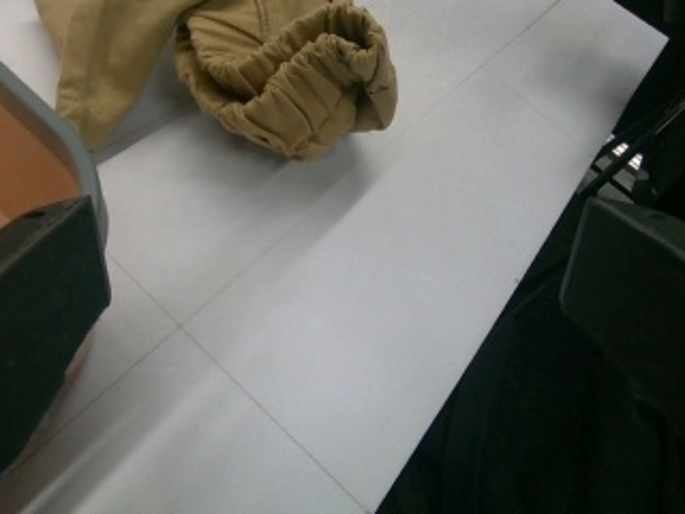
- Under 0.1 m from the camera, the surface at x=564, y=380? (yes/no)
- No.
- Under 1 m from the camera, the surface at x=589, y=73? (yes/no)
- Yes.
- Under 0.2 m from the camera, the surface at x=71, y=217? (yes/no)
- Yes.
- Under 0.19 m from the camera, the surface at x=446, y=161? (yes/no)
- No.
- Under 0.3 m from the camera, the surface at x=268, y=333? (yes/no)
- Yes.
